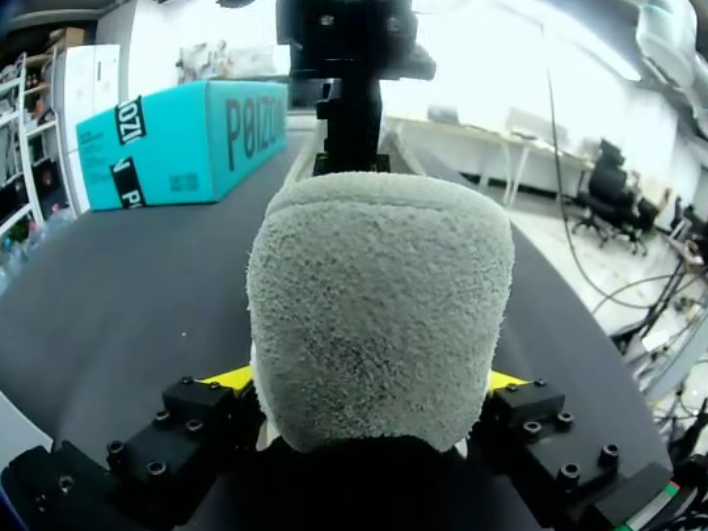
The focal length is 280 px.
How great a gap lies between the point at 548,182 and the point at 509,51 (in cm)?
183.3

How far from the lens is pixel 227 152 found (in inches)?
12.81

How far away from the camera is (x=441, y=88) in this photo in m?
2.468

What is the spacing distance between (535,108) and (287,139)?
3454 millimetres

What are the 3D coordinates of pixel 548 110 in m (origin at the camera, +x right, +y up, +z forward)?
(2.484, 2.001, 2.493)

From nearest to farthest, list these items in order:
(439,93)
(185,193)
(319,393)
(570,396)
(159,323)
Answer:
1. (319,393)
2. (570,396)
3. (159,323)
4. (185,193)
5. (439,93)

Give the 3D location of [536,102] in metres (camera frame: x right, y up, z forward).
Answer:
(2.267, 2.045, 2.460)

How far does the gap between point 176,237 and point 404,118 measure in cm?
246.2

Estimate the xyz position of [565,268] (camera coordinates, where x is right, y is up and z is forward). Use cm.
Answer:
(164.1, -2.5, 169.6)

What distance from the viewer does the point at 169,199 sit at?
0.308m

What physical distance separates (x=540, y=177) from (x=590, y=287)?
2097mm

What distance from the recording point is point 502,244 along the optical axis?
0.184ft

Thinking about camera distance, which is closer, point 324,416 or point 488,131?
point 324,416

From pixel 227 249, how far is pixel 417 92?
3.018 metres

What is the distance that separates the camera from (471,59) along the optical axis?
2.257 meters

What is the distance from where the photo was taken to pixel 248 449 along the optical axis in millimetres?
76

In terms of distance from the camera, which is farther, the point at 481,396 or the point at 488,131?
the point at 488,131

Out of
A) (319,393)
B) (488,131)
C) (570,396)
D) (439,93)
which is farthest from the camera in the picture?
(439,93)

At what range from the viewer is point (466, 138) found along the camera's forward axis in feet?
9.166

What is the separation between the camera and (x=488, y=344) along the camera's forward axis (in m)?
0.061

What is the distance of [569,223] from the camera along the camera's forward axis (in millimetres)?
2439

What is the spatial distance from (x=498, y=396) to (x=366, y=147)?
0.359 feet
